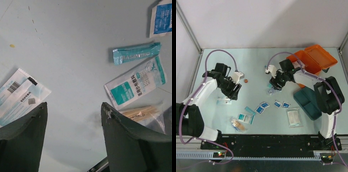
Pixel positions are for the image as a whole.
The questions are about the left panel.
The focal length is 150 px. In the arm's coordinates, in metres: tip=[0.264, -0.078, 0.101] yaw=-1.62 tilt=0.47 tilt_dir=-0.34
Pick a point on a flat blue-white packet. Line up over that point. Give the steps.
Flat blue-white packet: pixel (14, 96)
Going straight down, the gripper lands at: (65, 74)
Offset right in the picture ~ -0.080 m
Offset up in the picture ~ -0.030 m
Picture right, in the arm's axes = (cos(yaw), sin(yaw)) = (cos(-1.62), sin(-1.62)) = (-0.049, -0.999)
Picture up, in the arm's axes = (-sin(yaw), cos(yaw)) = (0.999, -0.049)
Move = offset right * picture right + offset up * picture up = -0.080 * (-0.049, -0.999) + (-0.030) * (0.999, -0.049) = (-0.026, 0.081) m
New position = tip + move = (0.264, -0.078) + (-0.026, 0.081) = (0.238, 0.003) m
Length of the move = sqrt((-0.026)**2 + 0.081**2) = 0.085 m
Lined up before moving (within 0.02 m)? 0.085 >= 0.02, so no
